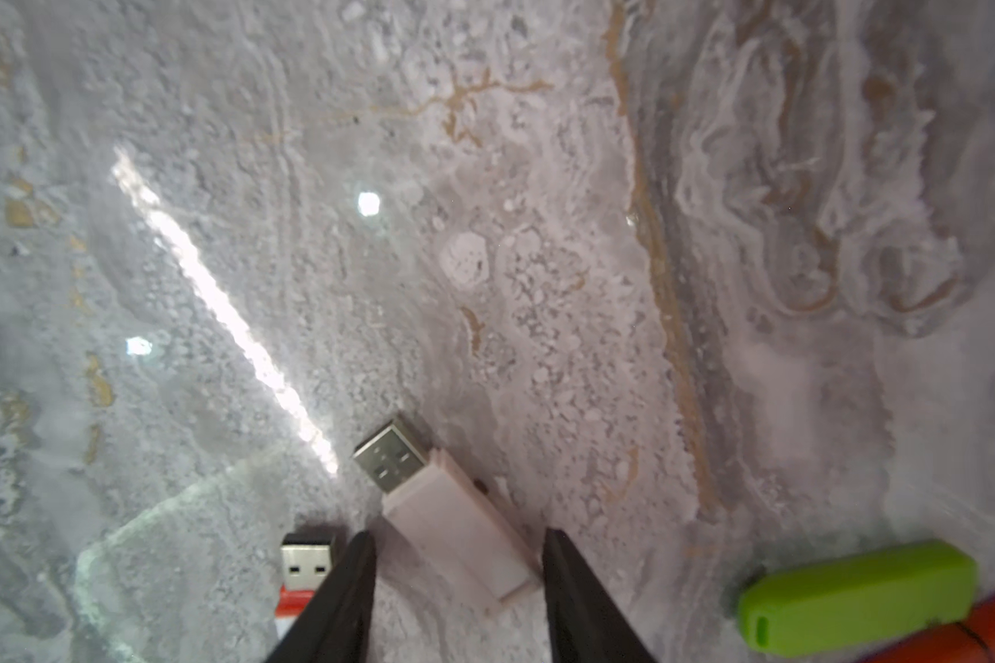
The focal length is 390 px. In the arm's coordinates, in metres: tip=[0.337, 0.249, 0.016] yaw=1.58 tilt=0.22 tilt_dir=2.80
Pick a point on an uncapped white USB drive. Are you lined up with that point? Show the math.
Uncapped white USB drive: at (441, 509)
Where the gripper would land: (458, 554)
Error right in the image ≈ -0.005 m
Error up in the image ≈ 0.017 m
Image right, in the arm's axes = (cos(yaw), sin(yaw)) = (cos(1.58), sin(1.58)) = (-0.009, 1.000)
Image up, in the arm's axes = (-sin(yaw), cos(yaw)) = (-1.000, -0.009)
Move = error right * image right + error up * image up = -0.005 * (-0.009, 1.000) + 0.017 * (-1.000, -0.009) = (-0.017, -0.005) m
New position = tip + move = (0.337, 0.249) + (-0.017, -0.005) = (0.320, 0.244) m
Distance to move = sqrt((-0.017)^2 + (-0.005)^2) = 0.018 m
Lined up (within 0.02 m)? 0.018 < 0.02, so yes
